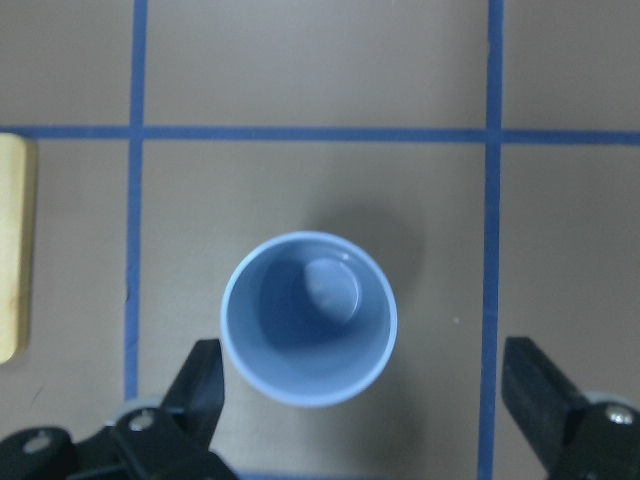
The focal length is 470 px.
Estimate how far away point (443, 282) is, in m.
0.31
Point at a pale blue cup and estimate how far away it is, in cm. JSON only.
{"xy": [310, 315], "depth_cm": 31.1}
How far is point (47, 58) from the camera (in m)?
0.33
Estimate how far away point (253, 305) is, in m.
0.25
